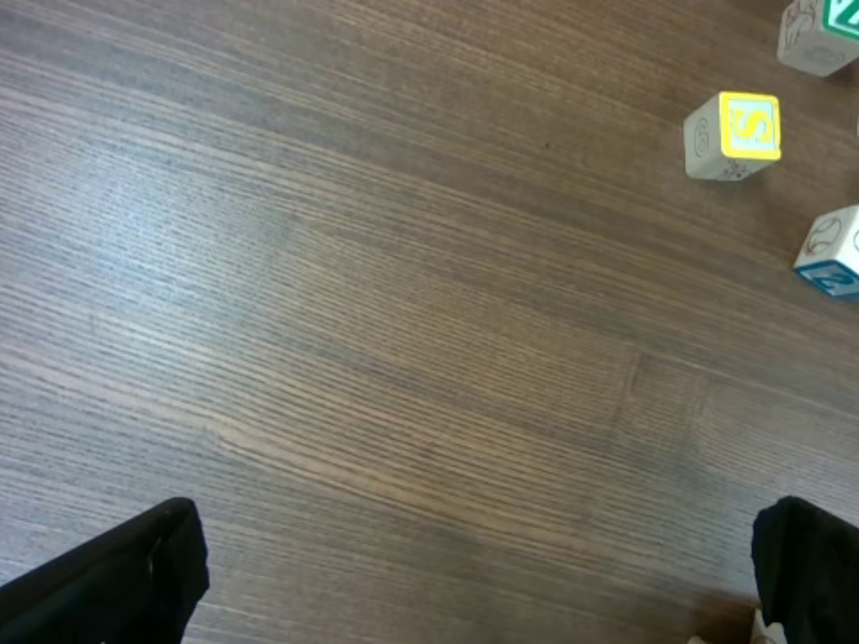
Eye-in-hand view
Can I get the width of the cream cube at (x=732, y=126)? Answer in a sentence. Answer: The width across the cream cube at (x=732, y=126) works out to 4.1 cm.
